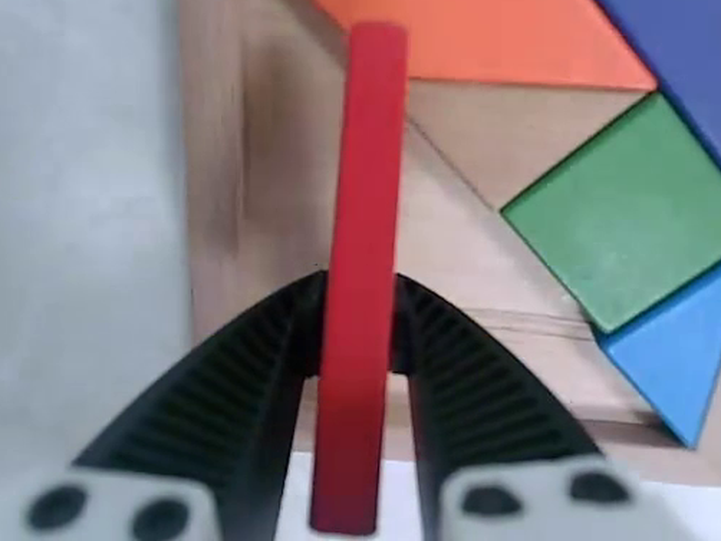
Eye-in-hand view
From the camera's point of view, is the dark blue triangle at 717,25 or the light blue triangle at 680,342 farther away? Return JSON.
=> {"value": "light blue triangle"}
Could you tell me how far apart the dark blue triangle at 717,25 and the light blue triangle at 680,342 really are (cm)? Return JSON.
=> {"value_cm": 6.1}
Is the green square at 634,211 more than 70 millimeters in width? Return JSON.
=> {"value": false}
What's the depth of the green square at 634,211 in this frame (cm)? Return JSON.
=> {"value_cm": 12.1}
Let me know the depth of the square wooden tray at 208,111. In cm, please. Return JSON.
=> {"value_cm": 12.5}
